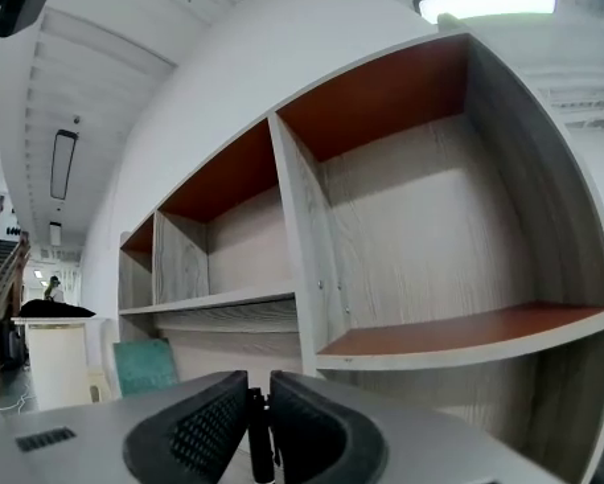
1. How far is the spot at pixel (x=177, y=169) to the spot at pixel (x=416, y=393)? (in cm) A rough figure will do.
85 centimetres
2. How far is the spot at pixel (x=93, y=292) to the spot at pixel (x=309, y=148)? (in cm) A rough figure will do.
244 centimetres
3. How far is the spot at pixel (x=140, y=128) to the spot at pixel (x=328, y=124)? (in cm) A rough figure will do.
175 centimetres
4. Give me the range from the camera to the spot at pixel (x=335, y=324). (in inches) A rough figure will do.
8 inches
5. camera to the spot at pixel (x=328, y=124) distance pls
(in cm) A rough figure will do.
26 centimetres
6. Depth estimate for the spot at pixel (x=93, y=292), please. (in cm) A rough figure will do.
131 centimetres
